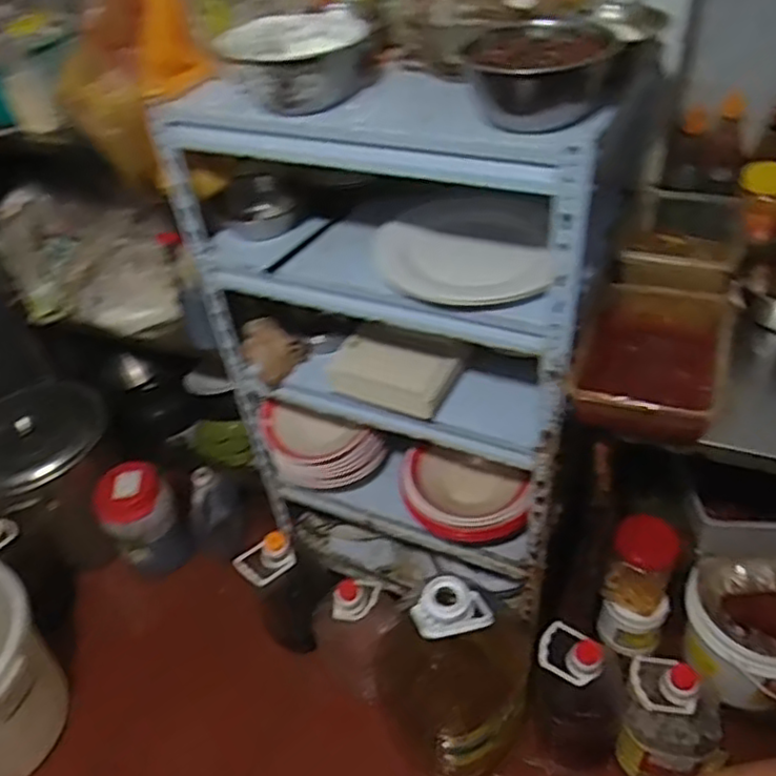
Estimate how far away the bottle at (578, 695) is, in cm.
128.3
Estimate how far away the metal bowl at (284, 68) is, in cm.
85.2
